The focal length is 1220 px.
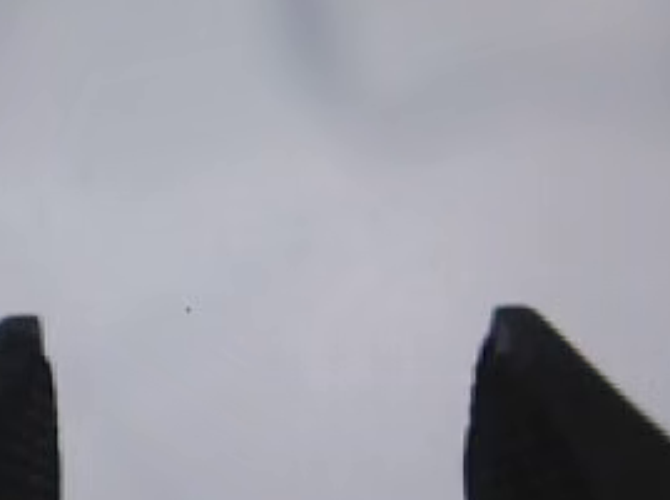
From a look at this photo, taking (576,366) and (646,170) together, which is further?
(646,170)

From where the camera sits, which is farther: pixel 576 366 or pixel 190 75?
pixel 190 75

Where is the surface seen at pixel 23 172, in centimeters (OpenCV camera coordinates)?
(-8.9, -2.2, 34.5)

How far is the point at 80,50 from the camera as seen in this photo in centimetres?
33.3

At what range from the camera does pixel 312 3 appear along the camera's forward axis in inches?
12.68

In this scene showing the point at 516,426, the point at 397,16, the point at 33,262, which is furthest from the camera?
the point at 33,262

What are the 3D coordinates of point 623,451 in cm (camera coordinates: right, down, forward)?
(2.1, 1.4, 9.3)

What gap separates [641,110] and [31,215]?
0.171 m

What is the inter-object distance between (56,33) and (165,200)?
0.183ft

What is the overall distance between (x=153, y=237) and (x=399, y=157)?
0.073 m

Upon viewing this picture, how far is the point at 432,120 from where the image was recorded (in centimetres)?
32.6

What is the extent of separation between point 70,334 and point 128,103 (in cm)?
7.0

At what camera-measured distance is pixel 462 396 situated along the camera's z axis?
0.345 m

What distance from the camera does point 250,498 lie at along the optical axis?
36.1 cm

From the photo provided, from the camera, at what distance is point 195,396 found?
0.355 metres

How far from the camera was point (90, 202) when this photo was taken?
34.4 centimetres

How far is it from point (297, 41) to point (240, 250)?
6.1 cm

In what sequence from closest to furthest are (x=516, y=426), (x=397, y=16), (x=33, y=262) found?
(x=516, y=426) → (x=397, y=16) → (x=33, y=262)

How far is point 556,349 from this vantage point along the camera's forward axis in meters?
0.110

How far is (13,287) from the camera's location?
0.354 metres

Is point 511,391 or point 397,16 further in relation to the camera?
point 397,16

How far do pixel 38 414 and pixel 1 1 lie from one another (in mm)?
247

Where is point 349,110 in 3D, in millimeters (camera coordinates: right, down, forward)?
(4, -37, 328)
